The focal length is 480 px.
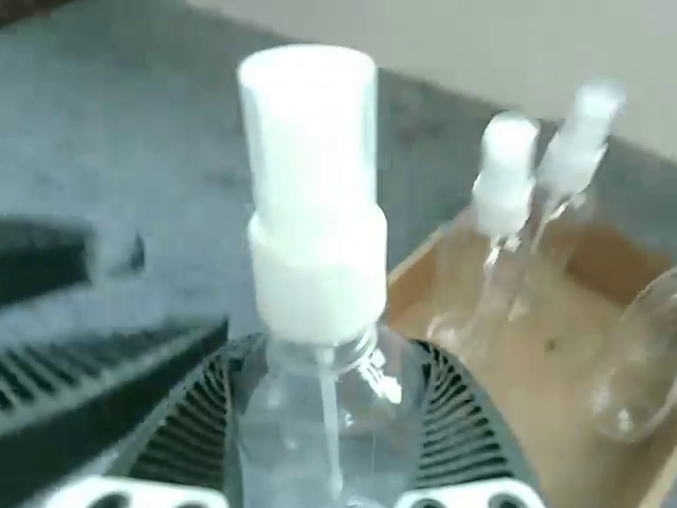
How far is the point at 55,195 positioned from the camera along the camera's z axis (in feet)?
1.202

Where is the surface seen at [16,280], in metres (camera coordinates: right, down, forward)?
(-0.084, 0.007, 0.121)

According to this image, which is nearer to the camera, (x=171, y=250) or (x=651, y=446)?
(x=651, y=446)

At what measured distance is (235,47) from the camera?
50.1 centimetres

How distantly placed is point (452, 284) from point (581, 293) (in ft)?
0.396

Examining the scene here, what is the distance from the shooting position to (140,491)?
0.069 metres

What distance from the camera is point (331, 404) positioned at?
0.295 feet

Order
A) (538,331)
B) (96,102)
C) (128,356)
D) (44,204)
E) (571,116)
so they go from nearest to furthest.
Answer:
1. (128,356)
2. (571,116)
3. (538,331)
4. (44,204)
5. (96,102)

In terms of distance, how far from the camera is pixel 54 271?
0.413 ft

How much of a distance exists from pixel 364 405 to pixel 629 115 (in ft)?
1.236

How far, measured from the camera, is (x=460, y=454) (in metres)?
0.086

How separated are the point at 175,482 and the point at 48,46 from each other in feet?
1.944

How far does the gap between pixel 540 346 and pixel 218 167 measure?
0.269 m

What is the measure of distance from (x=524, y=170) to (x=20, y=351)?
0.526ft

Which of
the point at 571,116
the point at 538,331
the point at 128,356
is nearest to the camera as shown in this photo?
the point at 128,356

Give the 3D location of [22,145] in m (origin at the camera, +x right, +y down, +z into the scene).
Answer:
(-0.279, -0.093, 0.405)

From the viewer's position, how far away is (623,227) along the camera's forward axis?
0.333 meters

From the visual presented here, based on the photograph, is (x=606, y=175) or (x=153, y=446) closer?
(x=153, y=446)

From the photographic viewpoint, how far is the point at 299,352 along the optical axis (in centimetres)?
8.4

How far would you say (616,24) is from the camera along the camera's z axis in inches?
13.14

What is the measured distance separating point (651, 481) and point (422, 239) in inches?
7.26

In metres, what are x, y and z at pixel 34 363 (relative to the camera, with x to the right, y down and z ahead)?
(-0.064, 0.022, 0.096)

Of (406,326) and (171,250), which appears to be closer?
(406,326)
